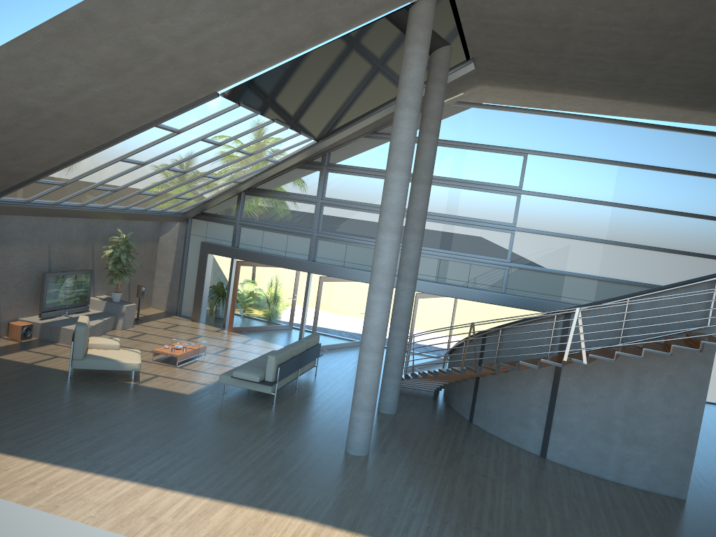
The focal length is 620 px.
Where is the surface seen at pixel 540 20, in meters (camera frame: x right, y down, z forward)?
(2.91, -3.94, 9.86)

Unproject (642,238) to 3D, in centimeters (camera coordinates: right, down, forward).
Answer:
(676, -72, 1471)

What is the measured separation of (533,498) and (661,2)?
281 inches

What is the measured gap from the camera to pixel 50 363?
1194cm

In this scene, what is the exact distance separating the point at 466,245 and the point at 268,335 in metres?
6.02

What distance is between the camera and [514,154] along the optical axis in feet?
48.9

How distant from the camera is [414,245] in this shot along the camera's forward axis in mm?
11522

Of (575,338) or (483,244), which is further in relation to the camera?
(483,244)

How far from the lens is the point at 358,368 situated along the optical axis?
31.3 ft

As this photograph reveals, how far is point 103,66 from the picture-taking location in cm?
776

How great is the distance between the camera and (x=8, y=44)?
6.60 metres

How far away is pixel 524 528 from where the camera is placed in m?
7.95

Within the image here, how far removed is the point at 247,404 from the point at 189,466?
112 inches

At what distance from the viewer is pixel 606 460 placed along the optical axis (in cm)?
1004

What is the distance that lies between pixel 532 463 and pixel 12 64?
9.36 m

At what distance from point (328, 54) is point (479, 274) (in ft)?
24.2

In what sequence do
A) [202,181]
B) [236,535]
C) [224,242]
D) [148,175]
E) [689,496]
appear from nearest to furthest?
[236,535]
[689,496]
[148,175]
[202,181]
[224,242]

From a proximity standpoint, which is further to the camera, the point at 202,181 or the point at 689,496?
the point at 202,181

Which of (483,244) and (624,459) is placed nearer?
(624,459)

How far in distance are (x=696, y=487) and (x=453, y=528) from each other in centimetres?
518

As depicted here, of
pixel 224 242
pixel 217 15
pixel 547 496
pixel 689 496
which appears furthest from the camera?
pixel 224 242

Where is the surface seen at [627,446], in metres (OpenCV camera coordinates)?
(4.30, 2.84, 9.89)

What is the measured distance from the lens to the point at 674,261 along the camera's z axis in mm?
14711
